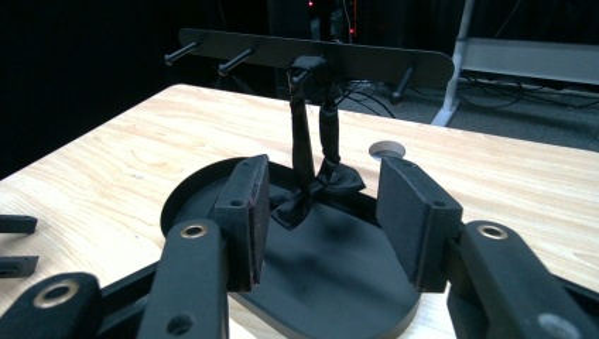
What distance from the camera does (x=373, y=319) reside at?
0.252 metres

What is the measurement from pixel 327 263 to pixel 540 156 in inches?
11.84

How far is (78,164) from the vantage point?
51.0 centimetres

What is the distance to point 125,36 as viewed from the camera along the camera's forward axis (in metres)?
1.346

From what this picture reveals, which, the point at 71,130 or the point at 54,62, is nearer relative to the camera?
the point at 54,62

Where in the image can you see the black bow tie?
(327, 185)

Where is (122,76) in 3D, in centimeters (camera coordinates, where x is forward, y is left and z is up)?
(137.2, 79.5, 41.6)

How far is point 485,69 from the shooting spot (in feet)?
4.434

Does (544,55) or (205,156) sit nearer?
(205,156)

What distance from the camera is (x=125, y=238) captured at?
1.201ft

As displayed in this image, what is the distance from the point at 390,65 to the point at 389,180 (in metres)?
0.139

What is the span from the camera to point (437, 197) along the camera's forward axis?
7.6cm

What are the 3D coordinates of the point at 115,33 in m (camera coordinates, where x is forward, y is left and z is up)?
(1.308, 0.789, 0.585)

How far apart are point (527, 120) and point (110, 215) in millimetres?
1675

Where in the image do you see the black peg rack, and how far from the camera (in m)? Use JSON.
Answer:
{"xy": [315, 52], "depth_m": 0.230}

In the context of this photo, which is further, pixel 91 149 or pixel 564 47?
pixel 564 47

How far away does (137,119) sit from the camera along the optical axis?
0.610 meters

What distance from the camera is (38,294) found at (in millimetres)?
52

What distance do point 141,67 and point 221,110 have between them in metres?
1.112
